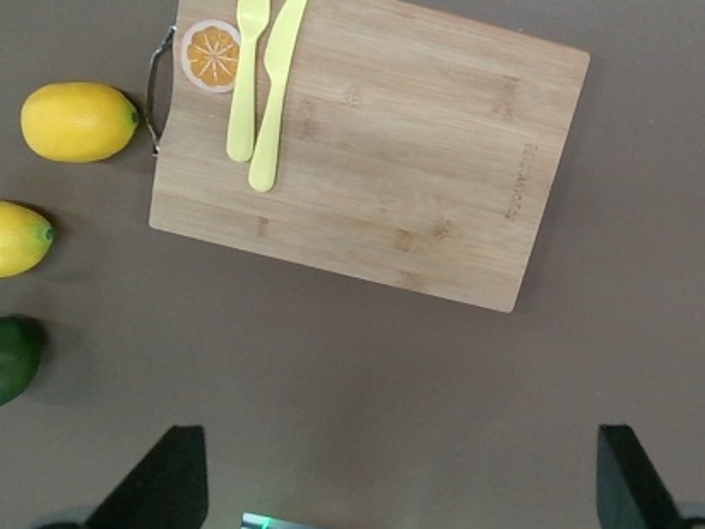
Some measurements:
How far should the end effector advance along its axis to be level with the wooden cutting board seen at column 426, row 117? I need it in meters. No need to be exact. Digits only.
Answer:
0.39
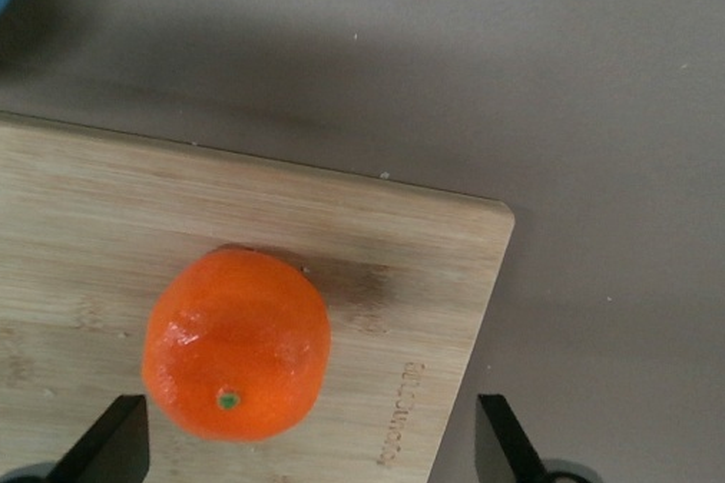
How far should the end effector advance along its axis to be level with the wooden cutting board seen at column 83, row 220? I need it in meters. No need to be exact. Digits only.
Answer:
0.07
